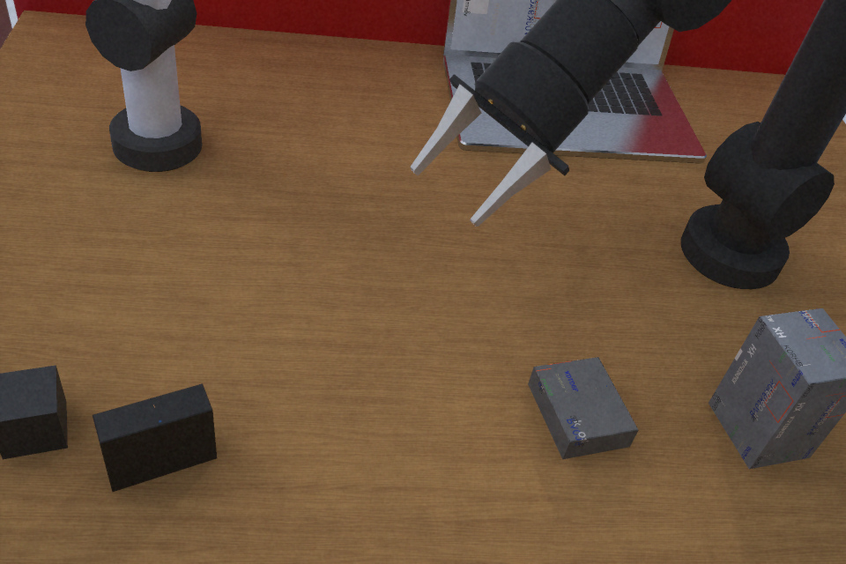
Prompt: How far from the camera would you say the block at column 32, row 412 is (metres)?
Response: 0.663

Prompt: Taking depth into account, what's the distance between the block at column 32, row 412 and the spot at column 756, row 280 (metres)?
Response: 0.748

Prompt: depth of the box at column 156, row 436
Give it in metres.
Response: 0.654

Prompt: Compare the depth of the spot at column 792, row 338 and the spot at column 685, row 122; which is closer to the camera?
Response: spot at column 792, row 338

Prompt: The spot at column 752, row 147 closer than the spot at column 262, row 525?
Response: No

Prompt: Distance between the box at column 156, row 436 and the spot at column 685, row 122 please
Give it in metres.
Response: 0.852

Prompt: How far would I have to move to get from the spot at column 792, row 338 to the spot at column 309, row 561 in a straight line (metres)?
Response: 0.447

